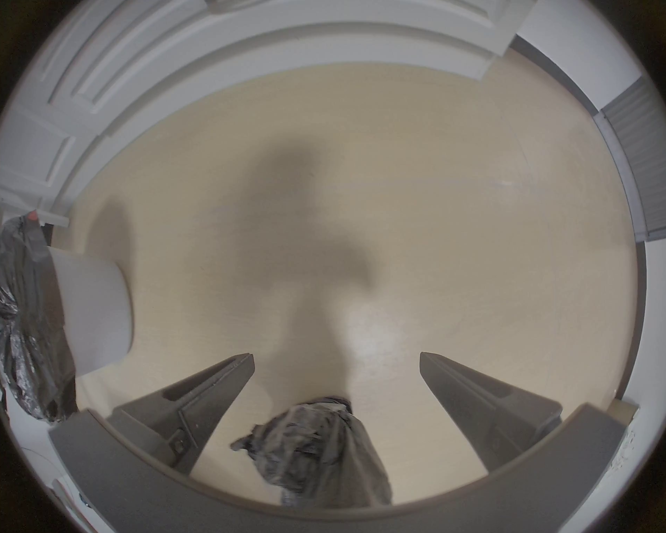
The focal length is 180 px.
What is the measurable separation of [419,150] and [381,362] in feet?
0.823

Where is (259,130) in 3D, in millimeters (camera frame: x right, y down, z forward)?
(-98, -182, 197)

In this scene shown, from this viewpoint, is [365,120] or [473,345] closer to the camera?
[473,345]

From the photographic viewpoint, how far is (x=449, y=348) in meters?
0.168

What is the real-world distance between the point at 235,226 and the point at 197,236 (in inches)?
2.20

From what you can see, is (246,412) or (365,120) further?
(365,120)

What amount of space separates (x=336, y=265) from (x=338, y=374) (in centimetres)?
11.2

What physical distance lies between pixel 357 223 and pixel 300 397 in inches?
7.72

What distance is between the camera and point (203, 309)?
181mm

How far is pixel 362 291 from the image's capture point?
0.176m

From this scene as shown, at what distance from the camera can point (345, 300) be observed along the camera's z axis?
0.176m

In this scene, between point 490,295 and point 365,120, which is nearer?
point 490,295

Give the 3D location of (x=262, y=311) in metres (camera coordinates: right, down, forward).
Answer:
(-0.074, 0.047, 0.178)

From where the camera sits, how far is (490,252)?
176mm

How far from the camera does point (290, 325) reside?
0.176m

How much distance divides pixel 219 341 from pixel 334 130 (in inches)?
11.32

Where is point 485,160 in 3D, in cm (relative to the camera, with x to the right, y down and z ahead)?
(21.8, -15.1, 18.7)

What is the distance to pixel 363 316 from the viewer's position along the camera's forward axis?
174 mm

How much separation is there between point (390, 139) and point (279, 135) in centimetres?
14.0

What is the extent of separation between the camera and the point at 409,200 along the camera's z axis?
0.600 feet

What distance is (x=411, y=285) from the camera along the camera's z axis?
0.575ft
